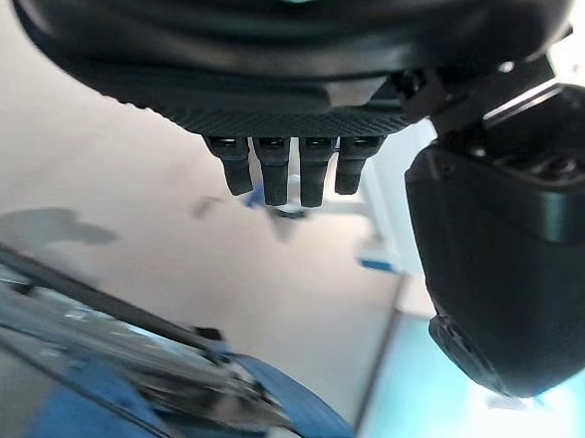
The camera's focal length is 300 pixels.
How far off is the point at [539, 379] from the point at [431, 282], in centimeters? They're about 2.8 cm apart.
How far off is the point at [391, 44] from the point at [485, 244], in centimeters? They're about 3.9 cm apart.
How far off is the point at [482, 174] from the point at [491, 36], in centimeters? They're about 2.0 cm apart.
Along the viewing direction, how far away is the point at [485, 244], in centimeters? It's 5.5 cm away.
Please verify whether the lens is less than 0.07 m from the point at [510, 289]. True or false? True
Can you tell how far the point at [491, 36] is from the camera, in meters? Somewhere near 0.045 m.
